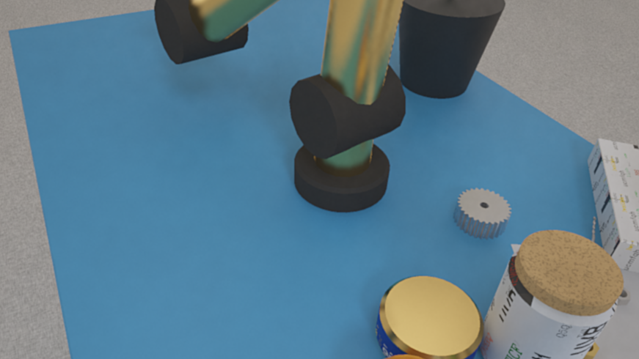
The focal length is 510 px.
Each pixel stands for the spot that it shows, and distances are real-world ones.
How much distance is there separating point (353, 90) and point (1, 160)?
1.74 meters

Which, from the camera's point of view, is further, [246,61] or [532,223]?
[246,61]

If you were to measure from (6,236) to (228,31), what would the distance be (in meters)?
1.28

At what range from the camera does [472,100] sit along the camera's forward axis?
75.1 cm

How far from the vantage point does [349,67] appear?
1.500 feet

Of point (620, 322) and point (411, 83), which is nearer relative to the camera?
point (620, 322)

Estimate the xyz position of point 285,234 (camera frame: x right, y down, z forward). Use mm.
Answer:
(-35, 57, 526)

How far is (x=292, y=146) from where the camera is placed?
0.65 metres

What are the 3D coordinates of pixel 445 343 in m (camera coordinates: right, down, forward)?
(0.098, 0.128, 0.394)

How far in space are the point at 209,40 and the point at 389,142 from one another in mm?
259

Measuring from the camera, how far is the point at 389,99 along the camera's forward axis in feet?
1.65

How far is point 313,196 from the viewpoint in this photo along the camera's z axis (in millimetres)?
547

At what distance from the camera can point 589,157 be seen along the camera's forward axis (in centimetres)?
63.9

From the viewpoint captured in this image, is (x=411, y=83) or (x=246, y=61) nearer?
(x=411, y=83)

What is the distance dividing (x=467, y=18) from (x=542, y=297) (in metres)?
0.42

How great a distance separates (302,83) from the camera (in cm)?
49.5

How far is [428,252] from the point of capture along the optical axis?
1.687 ft
